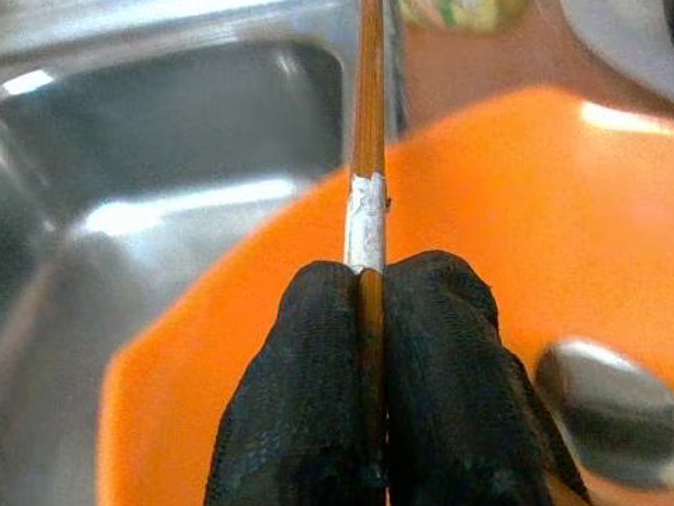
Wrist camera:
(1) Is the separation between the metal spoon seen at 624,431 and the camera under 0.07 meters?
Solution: no
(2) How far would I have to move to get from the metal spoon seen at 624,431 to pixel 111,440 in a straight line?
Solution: ~0.133 meters
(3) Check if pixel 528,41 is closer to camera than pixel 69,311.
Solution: yes
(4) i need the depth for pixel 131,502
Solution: ~0.116 meters
